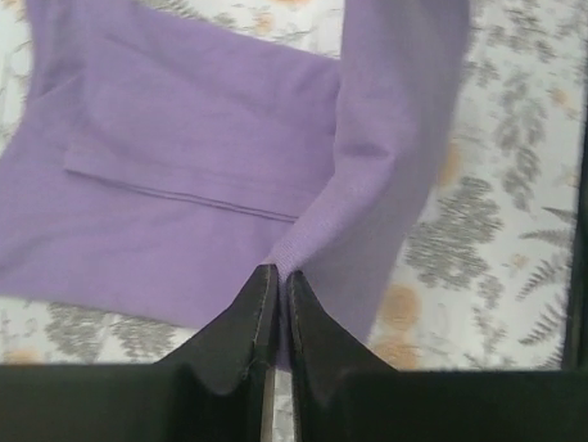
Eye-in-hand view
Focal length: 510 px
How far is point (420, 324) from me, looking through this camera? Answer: 0.34 metres
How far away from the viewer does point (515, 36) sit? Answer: 0.38 metres
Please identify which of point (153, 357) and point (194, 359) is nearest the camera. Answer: point (194, 359)
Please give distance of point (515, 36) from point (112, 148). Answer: 0.31 metres
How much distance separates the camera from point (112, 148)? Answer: 0.34 metres
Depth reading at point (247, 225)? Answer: 0.34 metres
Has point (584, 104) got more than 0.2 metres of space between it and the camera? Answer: yes
